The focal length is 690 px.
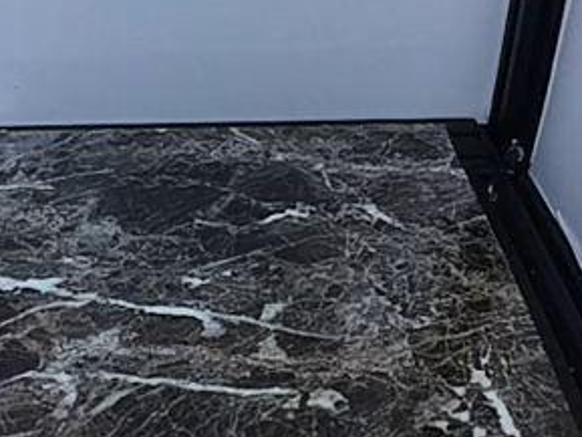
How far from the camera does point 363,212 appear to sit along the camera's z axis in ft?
1.271

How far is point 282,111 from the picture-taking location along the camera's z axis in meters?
0.492

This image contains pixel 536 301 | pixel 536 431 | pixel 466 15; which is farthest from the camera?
pixel 466 15

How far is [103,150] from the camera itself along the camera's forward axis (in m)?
0.425

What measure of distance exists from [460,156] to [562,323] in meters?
0.160

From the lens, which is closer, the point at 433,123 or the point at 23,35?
the point at 23,35

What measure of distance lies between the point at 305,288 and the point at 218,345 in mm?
55

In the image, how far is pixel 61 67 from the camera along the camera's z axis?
0.455 meters

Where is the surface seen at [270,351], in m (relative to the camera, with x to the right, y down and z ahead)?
(-0.009, 0.060, 0.306)

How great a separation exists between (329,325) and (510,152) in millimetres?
246

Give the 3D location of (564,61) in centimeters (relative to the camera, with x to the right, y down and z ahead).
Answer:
(19.0, -10.4, 44.3)

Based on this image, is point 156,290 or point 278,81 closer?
point 156,290

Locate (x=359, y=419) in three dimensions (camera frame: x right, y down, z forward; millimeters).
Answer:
(28, 84, 278)

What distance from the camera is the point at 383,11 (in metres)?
0.450

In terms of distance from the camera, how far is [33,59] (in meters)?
0.449

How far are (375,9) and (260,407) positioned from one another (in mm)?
284

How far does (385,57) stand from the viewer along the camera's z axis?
1.551 feet

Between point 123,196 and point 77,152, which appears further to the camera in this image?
point 77,152

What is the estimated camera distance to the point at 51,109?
47.3 cm

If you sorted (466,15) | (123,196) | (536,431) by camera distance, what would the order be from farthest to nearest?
(466,15)
(123,196)
(536,431)

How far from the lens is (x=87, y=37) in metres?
0.443

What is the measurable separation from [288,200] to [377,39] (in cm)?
14.7

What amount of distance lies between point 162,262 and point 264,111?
180 millimetres
